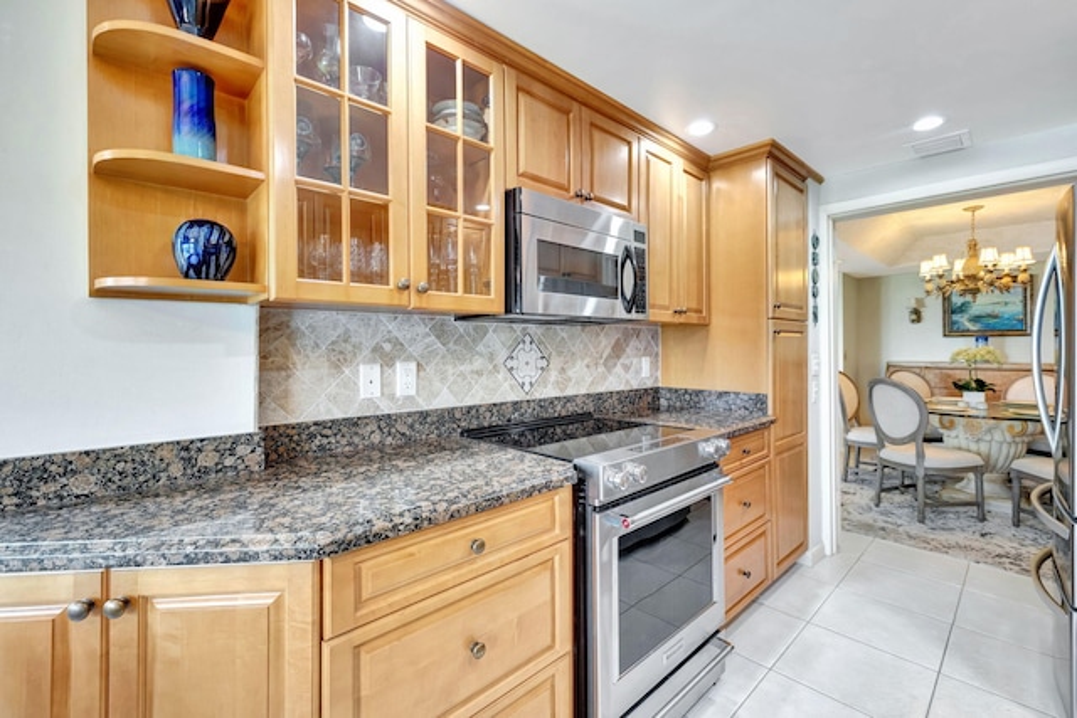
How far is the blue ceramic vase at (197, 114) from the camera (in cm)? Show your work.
Edge pixels: (194, 68), (194, 157)
Physical span ≈ 21.5 cm
Span in the image = 157 - 68 = 89 px
Focal length ≈ 490 px
Depth = focal length · physical span / span in the image = 490 · 21.5 / 89 = 118.4 cm
